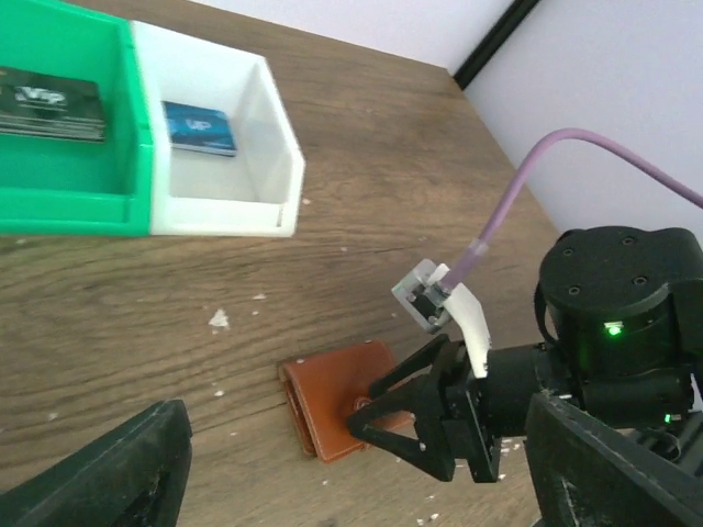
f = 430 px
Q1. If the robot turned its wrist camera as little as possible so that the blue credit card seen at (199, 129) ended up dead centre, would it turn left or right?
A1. left

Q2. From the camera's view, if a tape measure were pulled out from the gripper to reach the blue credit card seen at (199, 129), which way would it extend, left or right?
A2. left

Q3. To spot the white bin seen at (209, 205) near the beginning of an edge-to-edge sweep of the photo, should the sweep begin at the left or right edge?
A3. left

